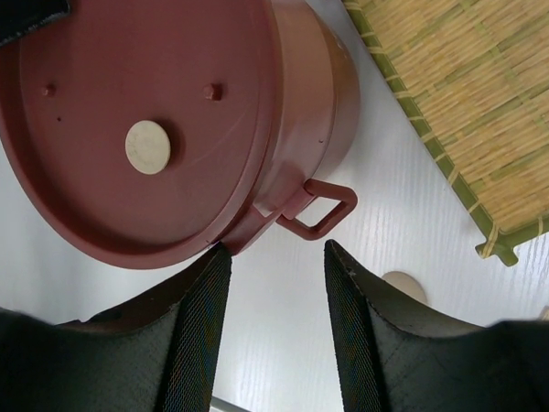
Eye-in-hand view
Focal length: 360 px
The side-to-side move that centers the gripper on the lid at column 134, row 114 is 0.057 m left.
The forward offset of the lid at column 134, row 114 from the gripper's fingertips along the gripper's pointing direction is 0.038 m.
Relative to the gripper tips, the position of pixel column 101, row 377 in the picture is lower.
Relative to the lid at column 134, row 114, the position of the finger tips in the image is lower.
